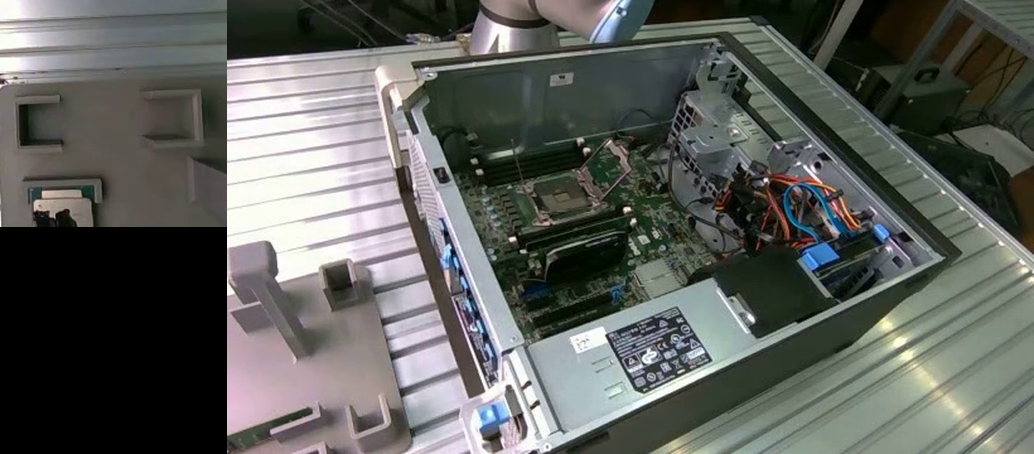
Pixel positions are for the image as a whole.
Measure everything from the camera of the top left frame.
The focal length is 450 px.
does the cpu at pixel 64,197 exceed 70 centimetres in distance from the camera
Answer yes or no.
No
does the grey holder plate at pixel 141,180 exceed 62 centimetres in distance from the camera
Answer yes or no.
No
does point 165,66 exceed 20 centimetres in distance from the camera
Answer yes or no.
Yes
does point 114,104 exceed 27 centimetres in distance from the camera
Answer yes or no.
Yes
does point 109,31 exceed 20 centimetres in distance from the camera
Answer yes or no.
Yes
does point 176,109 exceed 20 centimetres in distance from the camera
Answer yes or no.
Yes
